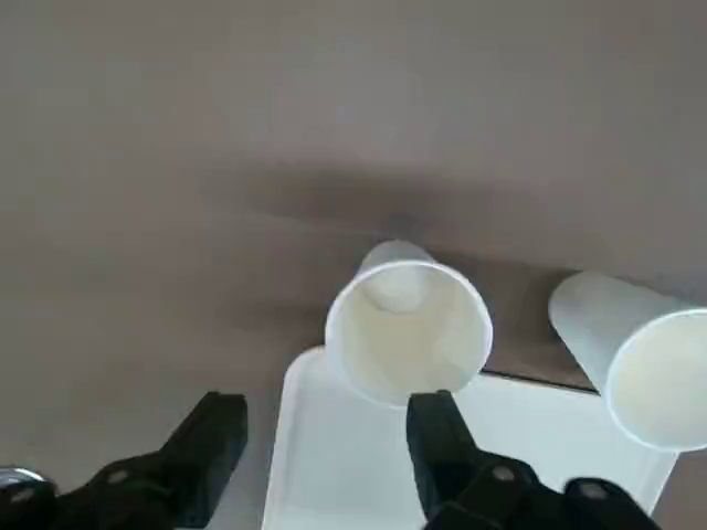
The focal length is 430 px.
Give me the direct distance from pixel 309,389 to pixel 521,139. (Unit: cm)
Just about 23.3 centimeters.

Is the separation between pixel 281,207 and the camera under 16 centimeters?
no

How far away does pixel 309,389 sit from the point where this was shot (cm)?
Roughly 32.7 centimeters.

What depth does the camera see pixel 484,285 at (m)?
The depth is 0.305 meters.

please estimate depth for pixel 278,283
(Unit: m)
0.309 meters, roughly.

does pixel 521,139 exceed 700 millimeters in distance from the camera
no

